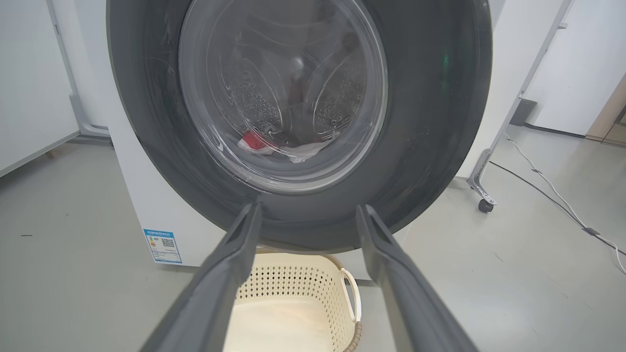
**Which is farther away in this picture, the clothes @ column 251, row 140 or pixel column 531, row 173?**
pixel column 531, row 173

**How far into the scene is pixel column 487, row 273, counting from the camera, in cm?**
approx. 70.7 cm

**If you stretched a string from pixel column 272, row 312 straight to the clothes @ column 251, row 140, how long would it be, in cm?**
approx. 36.9 cm

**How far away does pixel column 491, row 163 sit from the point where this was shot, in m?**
approx. 1.519 m

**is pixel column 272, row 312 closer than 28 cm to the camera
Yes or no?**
no

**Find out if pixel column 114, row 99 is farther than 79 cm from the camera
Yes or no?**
no

